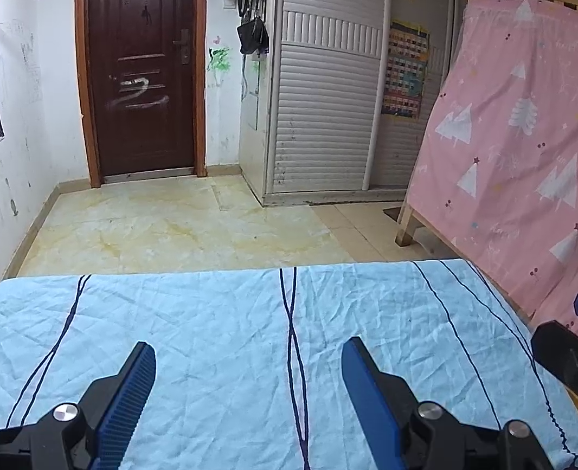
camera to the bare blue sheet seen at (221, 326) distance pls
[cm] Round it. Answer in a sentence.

The bare blue sheet seen at (221, 326) has a depth from the camera of 27 centimeters.

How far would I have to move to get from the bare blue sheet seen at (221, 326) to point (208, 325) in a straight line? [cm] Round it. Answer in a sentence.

The distance separating the bare blue sheet seen at (221, 326) and point (208, 325) is roughly 1 centimeter.

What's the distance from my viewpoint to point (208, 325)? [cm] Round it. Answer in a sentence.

Point (208, 325) sits 27 centimeters from the camera.

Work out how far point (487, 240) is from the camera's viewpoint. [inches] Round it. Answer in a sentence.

From where the picture was taken, point (487, 240) is about 52 inches away.

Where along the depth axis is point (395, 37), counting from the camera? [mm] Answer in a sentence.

Measured from the camera, point (395, 37) is 1860 millimeters away.

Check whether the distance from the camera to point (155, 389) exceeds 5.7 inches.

yes

